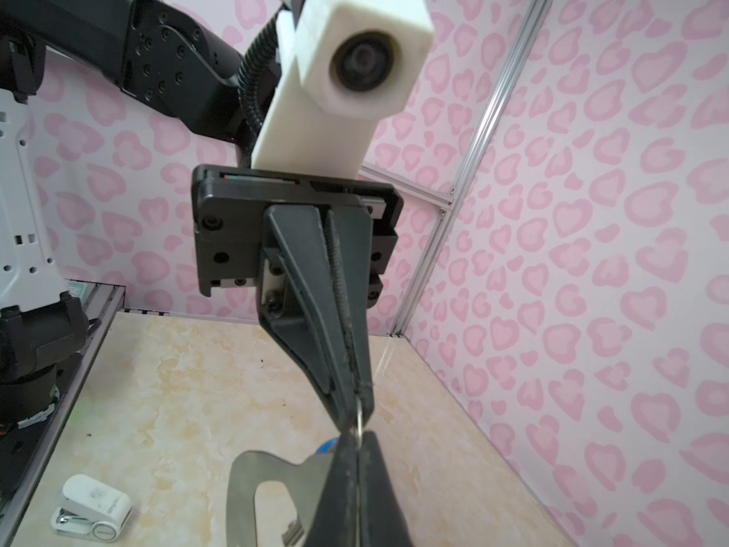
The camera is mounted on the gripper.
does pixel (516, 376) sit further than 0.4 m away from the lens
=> Yep
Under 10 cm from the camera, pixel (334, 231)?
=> Nope
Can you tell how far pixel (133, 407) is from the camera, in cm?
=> 41.8
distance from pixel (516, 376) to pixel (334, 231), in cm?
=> 67.2
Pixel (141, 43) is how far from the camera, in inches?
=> 7.4
